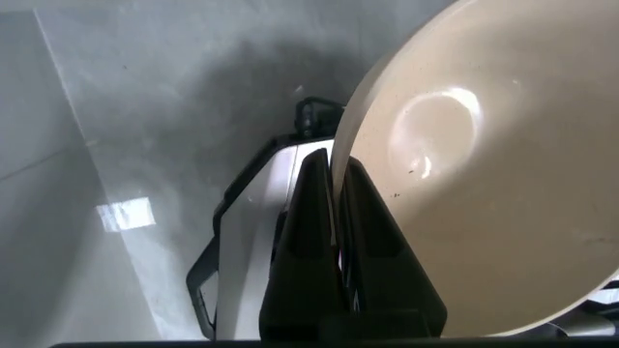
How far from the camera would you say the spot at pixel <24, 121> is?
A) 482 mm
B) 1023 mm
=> A)
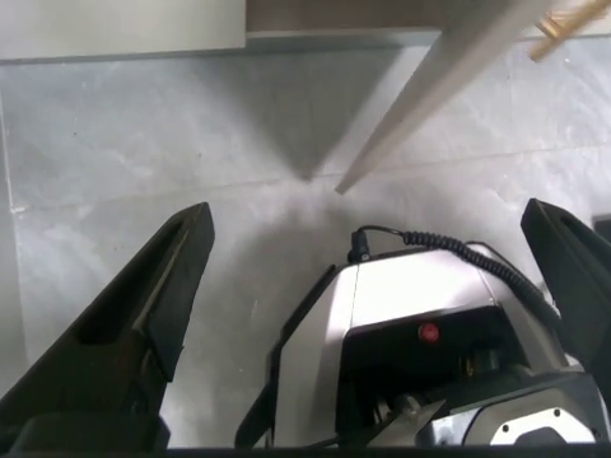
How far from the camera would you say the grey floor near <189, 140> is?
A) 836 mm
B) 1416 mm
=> A)
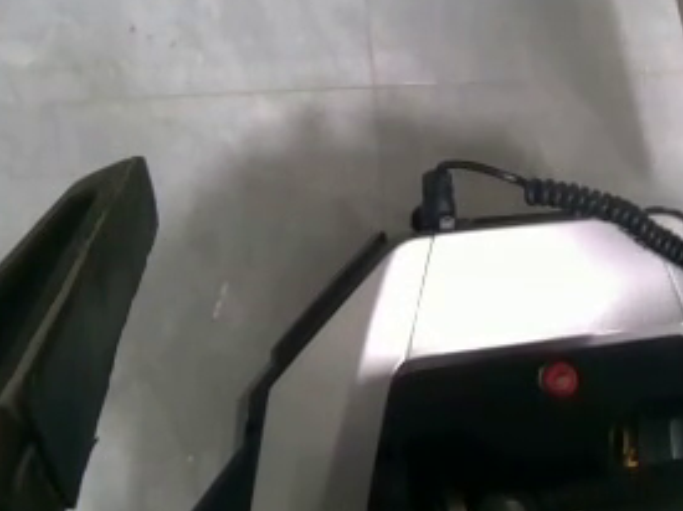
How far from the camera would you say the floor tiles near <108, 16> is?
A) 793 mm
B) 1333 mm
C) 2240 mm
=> A)
